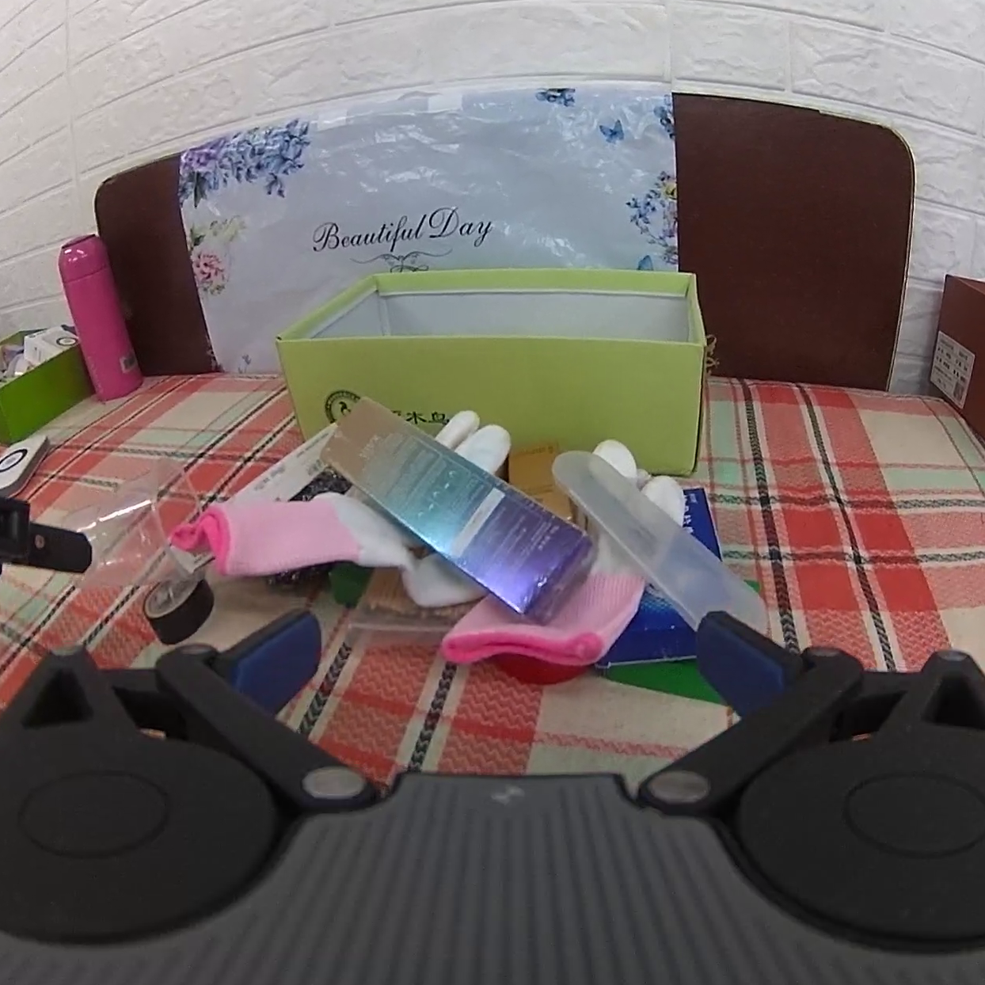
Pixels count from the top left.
(1) Suppose I mirror this picture across its vertical axis. Would the frosted flat case at (655, 539) then appear on the right or left?
Options: right | left
Solution: left
(2) For the longest reach from an image edge to the frosted flat case at (655, 539), should the arm enter from the right or left edge?
Options: left | right
Solution: left
